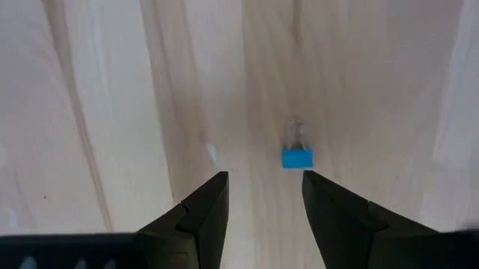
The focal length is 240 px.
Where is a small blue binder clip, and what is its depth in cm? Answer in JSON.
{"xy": [296, 154], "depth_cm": 12.8}
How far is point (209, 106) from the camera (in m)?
0.125
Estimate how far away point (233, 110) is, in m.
0.125
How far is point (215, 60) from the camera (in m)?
0.118
